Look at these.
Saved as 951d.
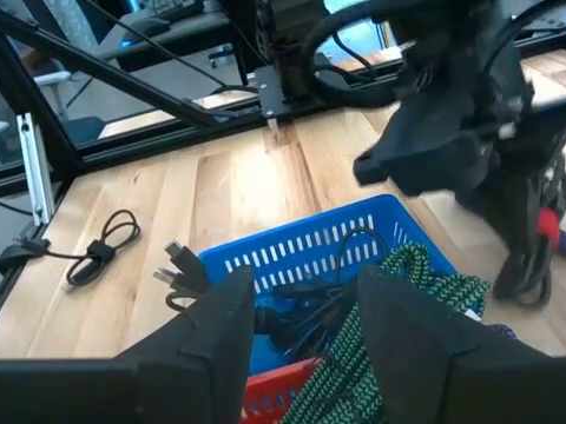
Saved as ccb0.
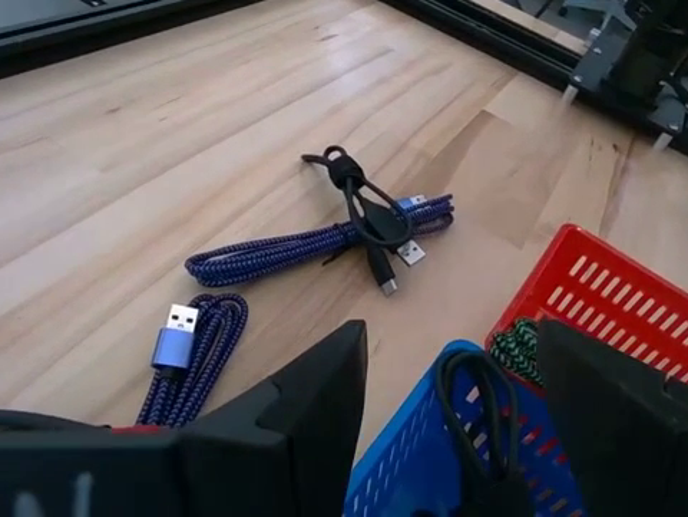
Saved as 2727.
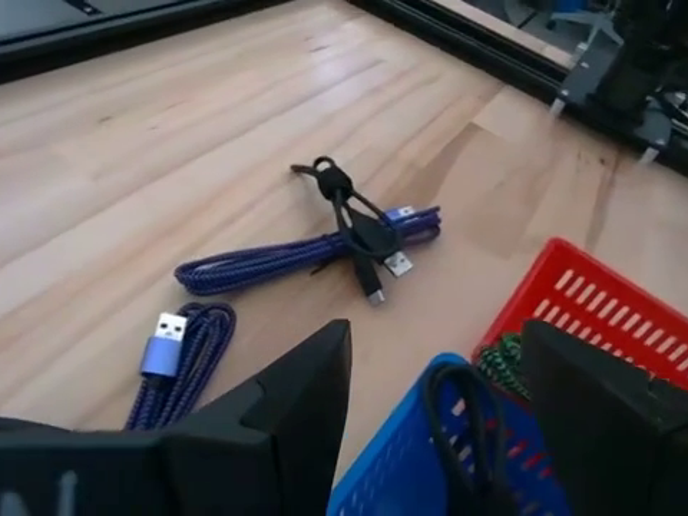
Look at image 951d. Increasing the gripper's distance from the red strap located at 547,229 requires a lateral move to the left.
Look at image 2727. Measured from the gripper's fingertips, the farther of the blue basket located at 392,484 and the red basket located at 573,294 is the red basket.
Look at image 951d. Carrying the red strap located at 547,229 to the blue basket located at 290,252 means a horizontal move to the left in the frame.
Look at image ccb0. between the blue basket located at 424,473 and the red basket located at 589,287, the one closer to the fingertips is the blue basket.
